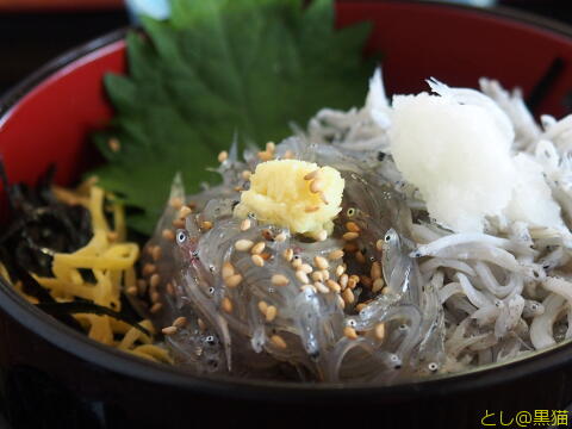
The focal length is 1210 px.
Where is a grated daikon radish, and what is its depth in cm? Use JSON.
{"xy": [453, 157], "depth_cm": 23.1}
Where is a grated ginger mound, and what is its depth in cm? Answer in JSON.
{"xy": [293, 196], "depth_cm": 22.4}
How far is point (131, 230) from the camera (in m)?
0.290
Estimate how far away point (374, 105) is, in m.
0.269
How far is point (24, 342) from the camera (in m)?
0.208
